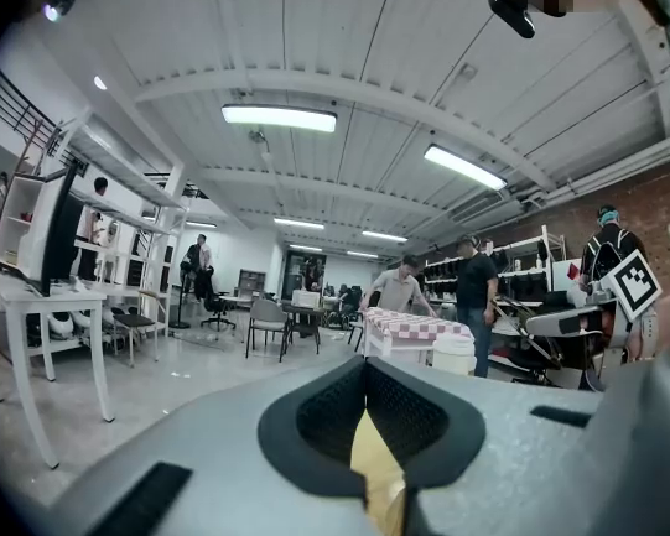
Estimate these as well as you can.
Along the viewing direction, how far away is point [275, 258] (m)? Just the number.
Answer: 4.85
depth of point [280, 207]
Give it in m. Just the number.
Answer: 4.51
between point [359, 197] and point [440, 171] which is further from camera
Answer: point [359, 197]
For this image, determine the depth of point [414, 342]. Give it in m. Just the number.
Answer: 1.43
